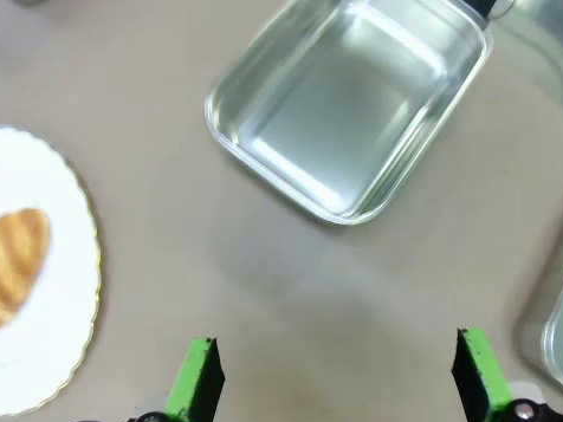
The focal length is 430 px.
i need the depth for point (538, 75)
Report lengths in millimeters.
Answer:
1318 mm
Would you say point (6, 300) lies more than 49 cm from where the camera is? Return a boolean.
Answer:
False
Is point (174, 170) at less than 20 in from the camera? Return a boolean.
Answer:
True
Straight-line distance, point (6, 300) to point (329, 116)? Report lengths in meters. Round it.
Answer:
0.27 m
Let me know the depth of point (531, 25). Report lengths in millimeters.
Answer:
1359 mm
